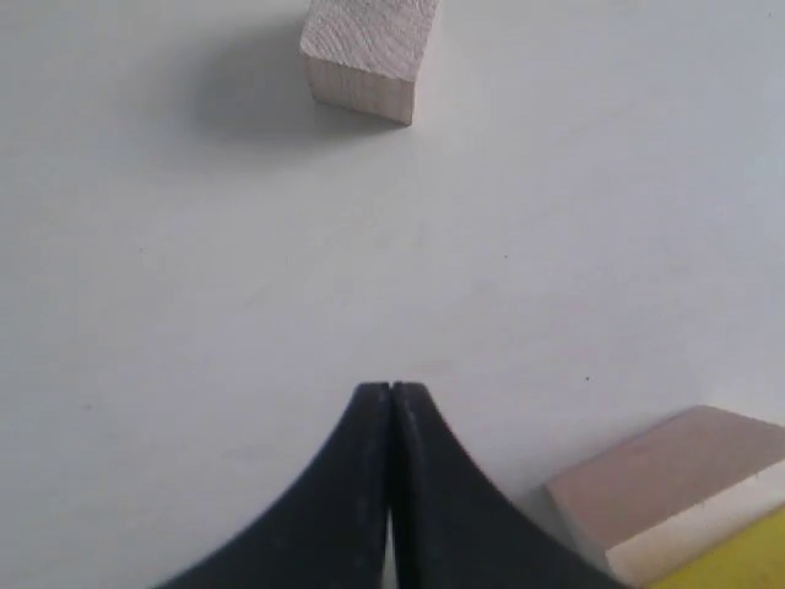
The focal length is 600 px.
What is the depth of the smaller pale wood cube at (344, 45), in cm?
23.3
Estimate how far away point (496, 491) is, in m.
0.080
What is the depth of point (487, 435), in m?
0.272
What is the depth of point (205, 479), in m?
0.270
